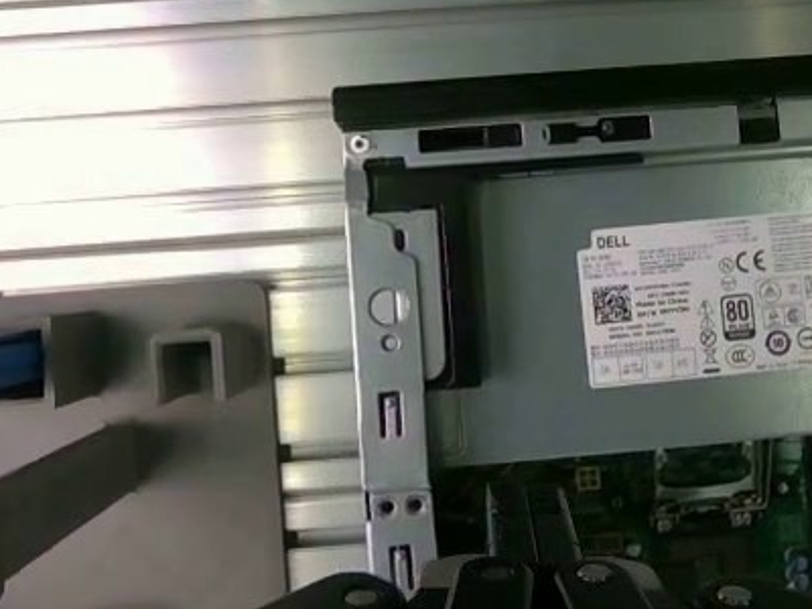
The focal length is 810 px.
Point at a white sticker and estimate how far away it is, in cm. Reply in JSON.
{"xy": [739, 295], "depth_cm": 21.8}
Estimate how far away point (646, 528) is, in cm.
35.0
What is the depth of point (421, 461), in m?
0.20
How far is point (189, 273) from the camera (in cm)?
37.1
